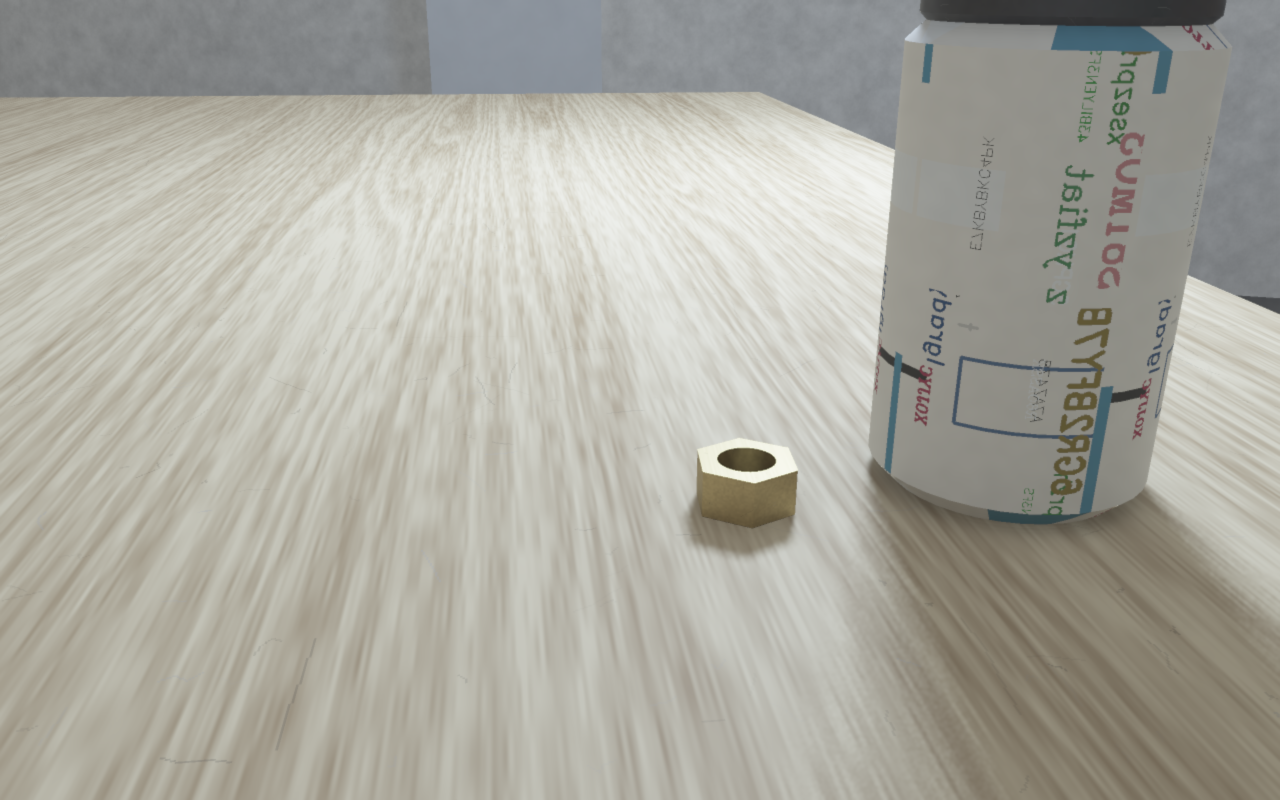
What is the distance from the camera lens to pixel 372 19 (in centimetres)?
323.8

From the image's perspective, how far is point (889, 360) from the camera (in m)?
0.298

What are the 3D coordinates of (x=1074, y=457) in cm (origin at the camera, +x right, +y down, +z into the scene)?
(11.2, 1.5, 27.5)

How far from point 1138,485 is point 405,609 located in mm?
196

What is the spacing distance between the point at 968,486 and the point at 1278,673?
8.3 centimetres

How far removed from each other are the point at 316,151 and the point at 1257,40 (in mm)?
2659

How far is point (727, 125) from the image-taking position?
107.9cm

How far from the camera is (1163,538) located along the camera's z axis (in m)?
0.282

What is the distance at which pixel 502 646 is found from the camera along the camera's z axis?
0.770 ft

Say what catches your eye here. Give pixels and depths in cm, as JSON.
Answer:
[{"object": "nut", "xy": [746, 489], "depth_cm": 28.2}]

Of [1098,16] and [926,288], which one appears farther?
[926,288]

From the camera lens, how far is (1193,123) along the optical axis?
0.821 feet

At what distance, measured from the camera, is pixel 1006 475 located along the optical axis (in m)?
0.279

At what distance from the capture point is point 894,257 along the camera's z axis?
290 mm

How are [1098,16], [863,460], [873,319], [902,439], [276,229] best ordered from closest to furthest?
[1098,16]
[902,439]
[863,460]
[873,319]
[276,229]

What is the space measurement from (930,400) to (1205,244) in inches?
118.91

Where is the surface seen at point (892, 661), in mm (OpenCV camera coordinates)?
(54, 56, 230)

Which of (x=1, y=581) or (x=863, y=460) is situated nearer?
(x=1, y=581)
